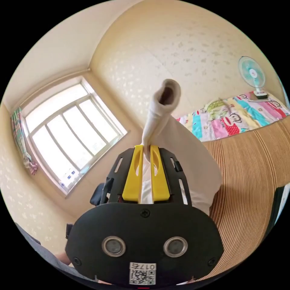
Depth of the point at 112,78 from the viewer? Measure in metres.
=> 1.328 metres
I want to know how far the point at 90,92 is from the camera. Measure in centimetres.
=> 156.0 centimetres
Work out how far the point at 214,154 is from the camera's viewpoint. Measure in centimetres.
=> 44.7 centimetres
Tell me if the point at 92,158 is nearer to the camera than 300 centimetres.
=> yes
